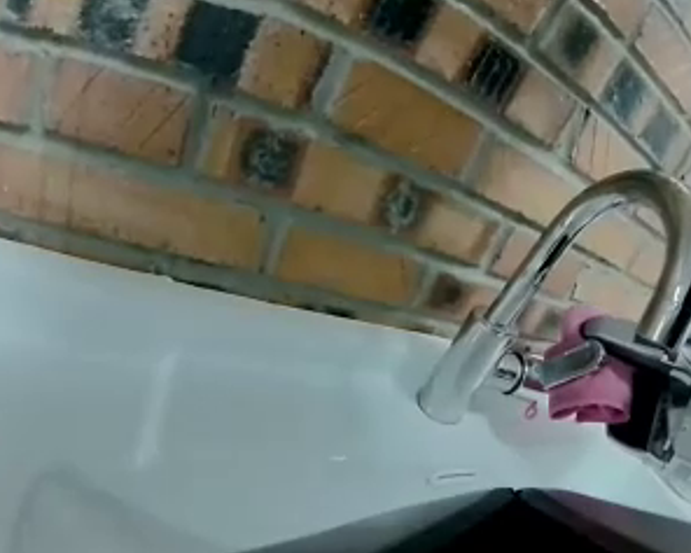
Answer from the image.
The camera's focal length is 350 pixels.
point <215, 257> range from camera: 12 inches
measured depth of point <222, 498>: 8 inches
far object point <349, 388> vs point <248, 120>: point <349, 388>
lens-to-point <318, 115> distance: 10 inches
sensor-to-point <288, 15> distance: 8 inches
point <201, 463> depth from viewpoint: 9 inches
real distance point <288, 15> to point <248, 120>: 3 inches
